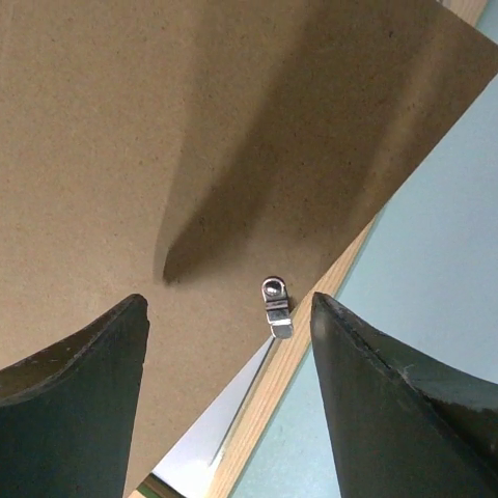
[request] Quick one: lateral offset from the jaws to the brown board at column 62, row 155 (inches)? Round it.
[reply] About 2 in left.
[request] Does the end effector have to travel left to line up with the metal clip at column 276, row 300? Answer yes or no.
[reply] No
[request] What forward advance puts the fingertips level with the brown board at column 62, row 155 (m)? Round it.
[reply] 0.04 m.
